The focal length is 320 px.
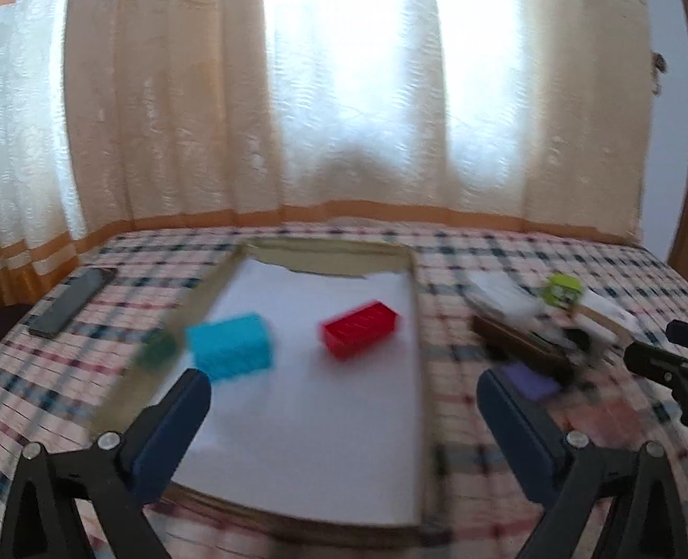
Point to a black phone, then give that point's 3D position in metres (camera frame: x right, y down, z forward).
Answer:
(69, 302), at (-0.366, 0.031, 0.313)

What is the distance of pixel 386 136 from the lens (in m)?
0.464

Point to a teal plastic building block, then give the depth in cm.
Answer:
(229, 355), 22.5 cm

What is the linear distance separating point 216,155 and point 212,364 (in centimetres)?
38.5

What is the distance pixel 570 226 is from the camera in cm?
51.4

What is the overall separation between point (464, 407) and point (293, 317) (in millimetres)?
176

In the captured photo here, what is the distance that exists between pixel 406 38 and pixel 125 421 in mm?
539

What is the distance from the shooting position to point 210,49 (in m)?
0.368

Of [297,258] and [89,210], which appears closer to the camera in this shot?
[297,258]

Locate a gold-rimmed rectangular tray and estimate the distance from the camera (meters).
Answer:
[414,341], 0.275 meters

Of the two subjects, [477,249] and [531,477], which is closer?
[531,477]

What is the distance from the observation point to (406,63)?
385 mm

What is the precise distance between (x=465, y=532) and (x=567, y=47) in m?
0.647

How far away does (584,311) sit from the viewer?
289 millimetres

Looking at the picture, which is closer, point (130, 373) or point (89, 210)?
point (130, 373)

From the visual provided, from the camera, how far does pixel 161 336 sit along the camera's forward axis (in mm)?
218

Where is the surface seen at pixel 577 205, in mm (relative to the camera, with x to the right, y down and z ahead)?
(448, -143, 488)

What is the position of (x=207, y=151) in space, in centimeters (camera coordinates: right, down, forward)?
(-22.6, -21.2, 46.7)

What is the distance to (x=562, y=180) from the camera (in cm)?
46.8

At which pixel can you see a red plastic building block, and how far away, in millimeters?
(359, 328), 263 millimeters

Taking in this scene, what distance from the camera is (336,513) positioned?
0.479ft
